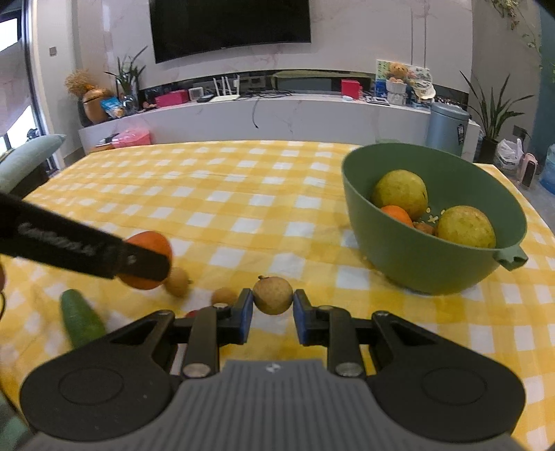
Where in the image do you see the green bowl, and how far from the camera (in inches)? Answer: x=416, y=267, 6.7 in
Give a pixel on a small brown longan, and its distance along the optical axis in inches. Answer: x=272, y=295, 5.3 in
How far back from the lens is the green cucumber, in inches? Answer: approximately 6.1 in
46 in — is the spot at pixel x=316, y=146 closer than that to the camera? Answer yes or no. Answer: yes
